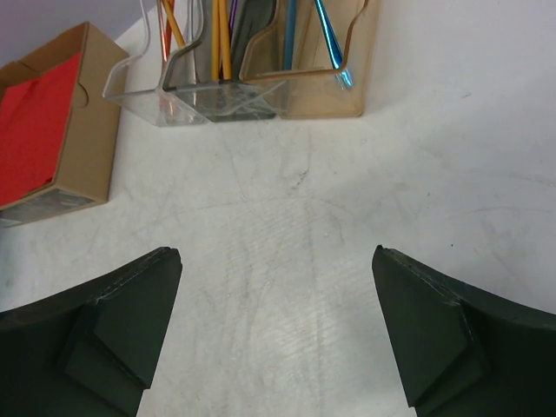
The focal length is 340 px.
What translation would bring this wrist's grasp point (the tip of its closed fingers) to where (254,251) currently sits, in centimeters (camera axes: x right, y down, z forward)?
(-1.4, 1.7, 13.0)

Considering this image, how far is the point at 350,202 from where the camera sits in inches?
9.98

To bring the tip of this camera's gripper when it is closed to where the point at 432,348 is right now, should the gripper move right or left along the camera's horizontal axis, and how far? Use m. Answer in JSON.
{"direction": "right", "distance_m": 0.047}

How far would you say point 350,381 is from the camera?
22.0 centimetres

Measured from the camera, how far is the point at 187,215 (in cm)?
32.2

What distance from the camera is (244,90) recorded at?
263 mm

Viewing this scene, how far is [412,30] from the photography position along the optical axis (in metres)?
0.271

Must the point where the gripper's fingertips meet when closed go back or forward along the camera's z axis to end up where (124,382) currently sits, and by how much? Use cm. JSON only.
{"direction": "back", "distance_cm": 5.0}

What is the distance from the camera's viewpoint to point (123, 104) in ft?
1.097

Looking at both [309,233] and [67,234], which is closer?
[309,233]

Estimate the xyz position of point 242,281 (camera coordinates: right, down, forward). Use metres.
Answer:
(-0.027, 0.060, 0.276)

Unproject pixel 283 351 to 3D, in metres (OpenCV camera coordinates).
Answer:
(0.005, 0.104, 0.245)

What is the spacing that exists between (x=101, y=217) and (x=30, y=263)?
5.00 inches

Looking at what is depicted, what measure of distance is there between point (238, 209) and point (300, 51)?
15.1 centimetres

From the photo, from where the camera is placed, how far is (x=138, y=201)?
0.359m

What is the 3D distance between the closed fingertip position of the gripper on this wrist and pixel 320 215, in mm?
119

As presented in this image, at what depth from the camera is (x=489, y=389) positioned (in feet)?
0.233

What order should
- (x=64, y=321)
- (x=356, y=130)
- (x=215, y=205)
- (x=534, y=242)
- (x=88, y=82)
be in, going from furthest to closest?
1. (x=88, y=82)
2. (x=215, y=205)
3. (x=356, y=130)
4. (x=534, y=242)
5. (x=64, y=321)

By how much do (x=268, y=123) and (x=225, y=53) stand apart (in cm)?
7.8

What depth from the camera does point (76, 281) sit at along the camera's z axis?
370 millimetres

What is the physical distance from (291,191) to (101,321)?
0.676 ft

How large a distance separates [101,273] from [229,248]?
0.528 ft

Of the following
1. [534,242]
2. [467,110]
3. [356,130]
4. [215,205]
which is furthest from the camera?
[215,205]

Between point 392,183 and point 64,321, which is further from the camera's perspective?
point 392,183

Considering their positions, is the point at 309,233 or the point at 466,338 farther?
the point at 309,233

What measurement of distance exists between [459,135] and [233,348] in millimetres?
226

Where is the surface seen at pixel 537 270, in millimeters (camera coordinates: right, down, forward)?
(149, 36, 192)
